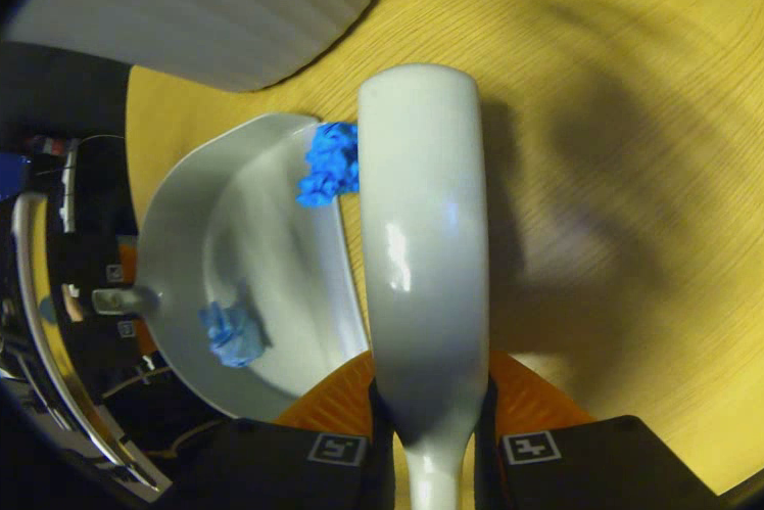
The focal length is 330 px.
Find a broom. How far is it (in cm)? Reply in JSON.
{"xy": [423, 252], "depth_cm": 8.8}
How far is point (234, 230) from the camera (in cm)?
21.7
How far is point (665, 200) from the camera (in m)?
0.13
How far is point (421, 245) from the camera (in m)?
0.09
